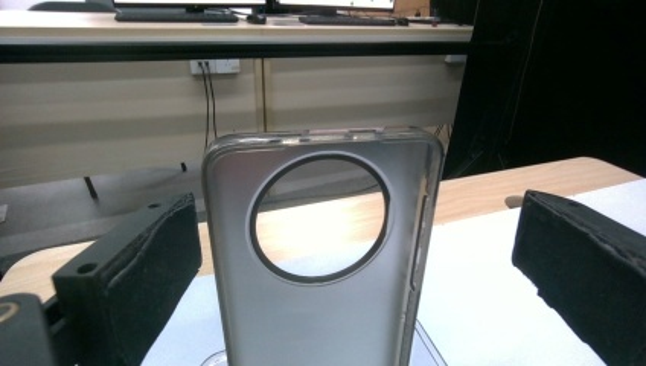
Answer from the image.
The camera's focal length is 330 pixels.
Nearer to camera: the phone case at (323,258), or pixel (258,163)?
Comparing how far the phone case at (323,258) and pixel (258,163) are from the camera, the nearer is pixel (258,163).
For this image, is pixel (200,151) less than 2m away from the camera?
Yes.
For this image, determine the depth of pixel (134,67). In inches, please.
The depth of pixel (134,67) is 42.8in.
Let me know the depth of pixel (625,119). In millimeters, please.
Pixel (625,119) sits 1138mm from the camera.
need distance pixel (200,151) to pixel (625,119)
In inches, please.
The estimated distance from pixel (625,119) to pixel (200,151) is 61.0in.
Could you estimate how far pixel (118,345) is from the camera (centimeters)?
Pixel (118,345) lies at roughly 6.1cm from the camera.
